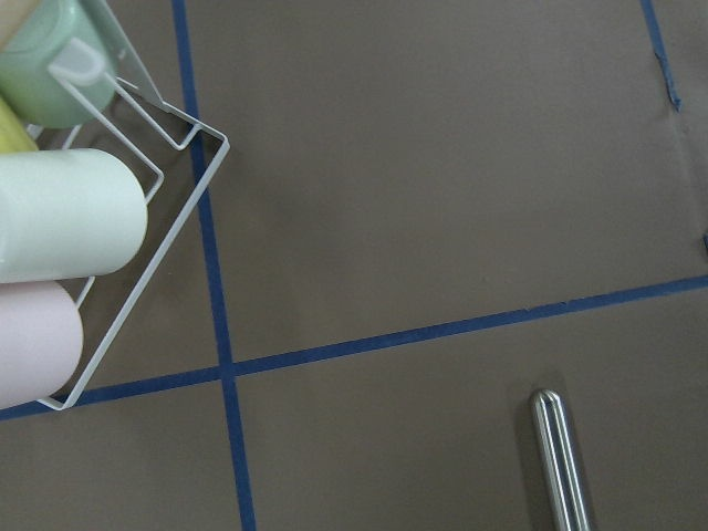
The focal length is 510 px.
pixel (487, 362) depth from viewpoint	39.6cm
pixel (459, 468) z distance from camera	38.4cm
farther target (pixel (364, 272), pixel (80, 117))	pixel (364, 272)
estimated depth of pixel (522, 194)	41.7cm
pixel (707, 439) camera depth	40.3cm
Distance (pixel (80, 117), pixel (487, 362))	32.0cm
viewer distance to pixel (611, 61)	44.0cm
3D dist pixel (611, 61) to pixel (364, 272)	28.2cm
